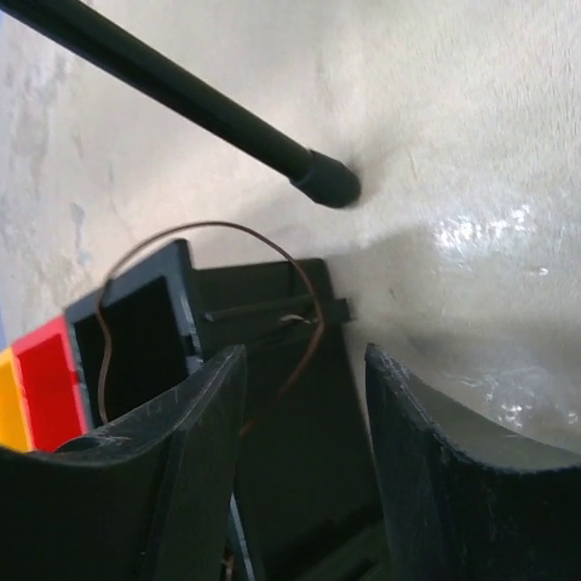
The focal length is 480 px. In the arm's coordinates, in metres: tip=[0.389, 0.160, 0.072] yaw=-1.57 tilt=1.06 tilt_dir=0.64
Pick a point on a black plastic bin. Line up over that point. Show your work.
Black plastic bin: at (304, 502)
Spot straight below the gripper: (407, 334)
Offset right in the picture ≈ -0.011 m
Offset up in the picture ≈ -0.057 m
Picture right, in the arm's axes = (cos(yaw), sin(yaw)) = (cos(-1.57), sin(-1.57)) = (0.001, -1.000)
Picture up, in the arm's axes = (-sin(yaw), cos(yaw)) = (1.000, 0.001)
Move = offset right × picture right + offset up × picture up = -0.011 × (0.001, -1.000) + (-0.057) × (1.000, 0.001) = (-0.057, 0.011) m
New position = tip + move = (0.389, 0.160) + (-0.057, 0.011) = (0.332, 0.171) m
Distance to move = √((-0.057)² + 0.011²) = 0.058 m
Lined up before the move (within 0.02 m)? 0.058 ≥ 0.02, so no
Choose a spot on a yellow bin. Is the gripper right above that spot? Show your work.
Yellow bin: at (0, 380)
Spot straight below the gripper: (407, 334)
Offset right in the picture ≈ -0.364 m
Offset up in the picture ≈ -0.079 m
Picture right, in the arm's axes = (cos(yaw), sin(yaw)) = (cos(-1.57), sin(-1.57)) = (0.001, -1.000)
Picture up, in the arm's axes = (-sin(yaw), cos(yaw)) = (1.000, 0.001)
Move = offset right × picture right + offset up × picture up = -0.364 × (0.001, -1.000) + (-0.079) × (1.000, 0.001) = (-0.079, 0.364) m
New position = tip + move = (0.389, 0.160) + (-0.079, 0.364) = (0.310, 0.524) m
Distance to move = √((-0.079)² + 0.364²) = 0.372 m
Lined up (within 0.02 m)? 0.372 ≥ 0.02, so no
